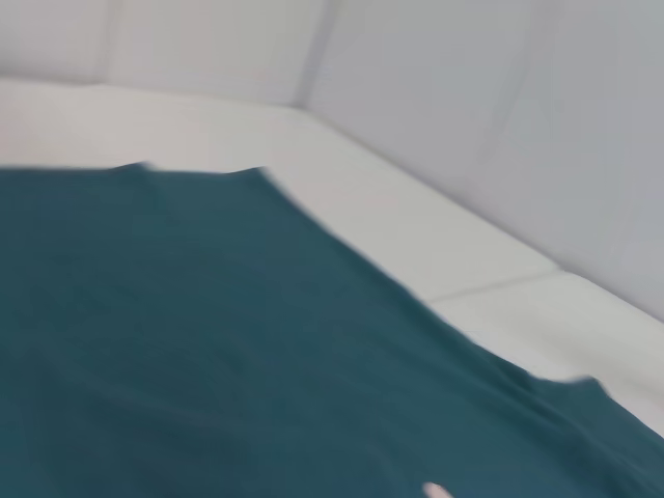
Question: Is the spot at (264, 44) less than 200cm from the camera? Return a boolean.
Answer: true

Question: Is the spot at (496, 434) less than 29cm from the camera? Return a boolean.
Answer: false

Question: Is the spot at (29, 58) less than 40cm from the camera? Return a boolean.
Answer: false

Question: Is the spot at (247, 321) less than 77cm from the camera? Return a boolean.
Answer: true

